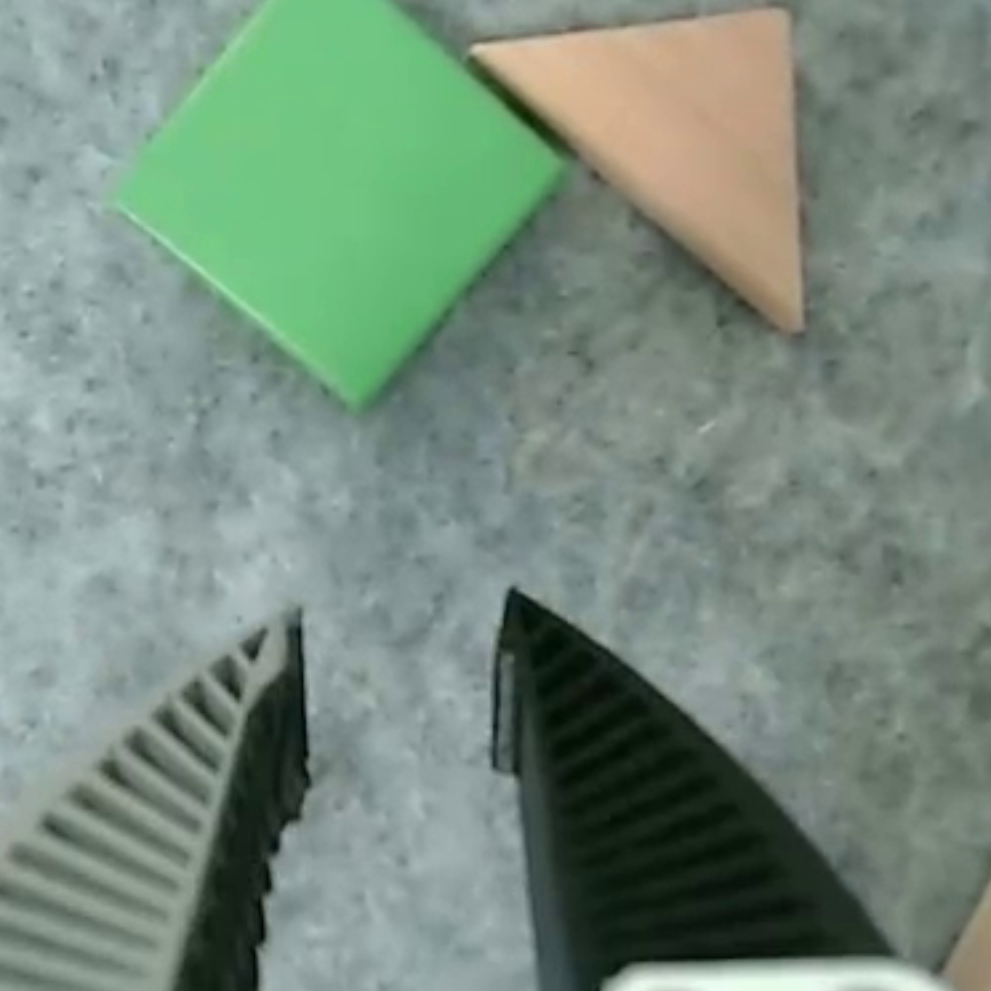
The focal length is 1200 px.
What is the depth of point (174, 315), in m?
0.138
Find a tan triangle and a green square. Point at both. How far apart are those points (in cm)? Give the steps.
Tan triangle: pixel (680, 110), depth ≈ 13.0 cm
Green square: pixel (336, 177), depth ≈ 12.6 cm
Difference in the image plane ≈ 3.8 cm
Depth difference = 13.0 − 12.6 = 0.4 cm
Straight-line distance = √(difference in the image plane² + depth difference²) = √(3.8² + 0.4²) = 3.8 cm
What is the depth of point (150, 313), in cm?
13.8
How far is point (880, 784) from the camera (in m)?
0.156
